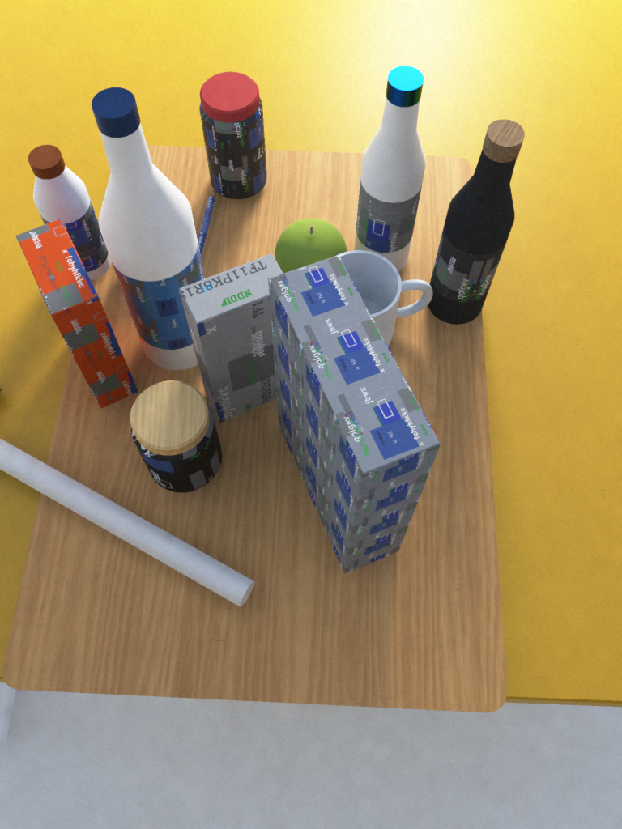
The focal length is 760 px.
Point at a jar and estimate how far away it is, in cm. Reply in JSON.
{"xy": [233, 134], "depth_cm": 77.8}
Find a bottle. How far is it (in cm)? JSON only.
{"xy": [476, 229], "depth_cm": 66.8}
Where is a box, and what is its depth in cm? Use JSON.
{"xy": [347, 413], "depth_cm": 48.2}
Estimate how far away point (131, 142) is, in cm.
53.3
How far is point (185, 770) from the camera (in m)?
1.453
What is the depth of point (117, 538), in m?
0.691
